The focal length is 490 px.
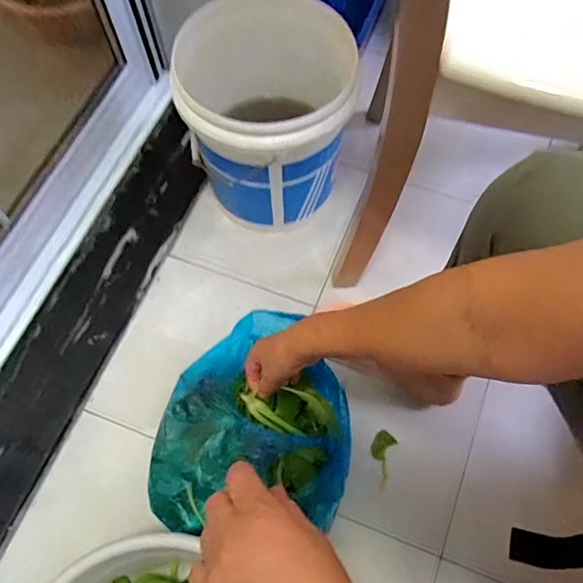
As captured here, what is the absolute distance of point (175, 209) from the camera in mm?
892

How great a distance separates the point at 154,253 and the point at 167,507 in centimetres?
42.4

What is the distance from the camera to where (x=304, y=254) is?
0.84 meters

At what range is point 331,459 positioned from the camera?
0.60m

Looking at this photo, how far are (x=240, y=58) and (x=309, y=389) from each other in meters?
0.56

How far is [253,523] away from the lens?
0.24 m

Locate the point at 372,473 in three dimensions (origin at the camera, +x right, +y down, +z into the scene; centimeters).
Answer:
(11.8, 26.8, 68.8)

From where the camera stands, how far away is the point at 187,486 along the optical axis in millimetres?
589

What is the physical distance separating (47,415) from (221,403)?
302 mm

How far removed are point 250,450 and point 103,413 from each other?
0.876 feet

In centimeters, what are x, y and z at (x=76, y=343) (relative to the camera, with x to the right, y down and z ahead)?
(-33.1, 8.2, 74.5)

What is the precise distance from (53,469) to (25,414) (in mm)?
92

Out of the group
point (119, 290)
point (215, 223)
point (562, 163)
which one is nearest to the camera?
point (562, 163)

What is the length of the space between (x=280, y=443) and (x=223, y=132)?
403 mm

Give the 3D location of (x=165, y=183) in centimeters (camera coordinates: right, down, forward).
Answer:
(-22.7, -18.8, 90.4)

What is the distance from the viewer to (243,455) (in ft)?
1.94

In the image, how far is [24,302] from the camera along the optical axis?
0.78 m

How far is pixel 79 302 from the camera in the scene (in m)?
0.79

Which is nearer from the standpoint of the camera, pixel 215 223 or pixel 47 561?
pixel 47 561

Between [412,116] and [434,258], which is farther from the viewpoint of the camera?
[434,258]

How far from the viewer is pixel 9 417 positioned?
0.71 meters

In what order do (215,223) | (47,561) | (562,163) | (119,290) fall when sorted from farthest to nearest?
(215,223), (119,290), (47,561), (562,163)
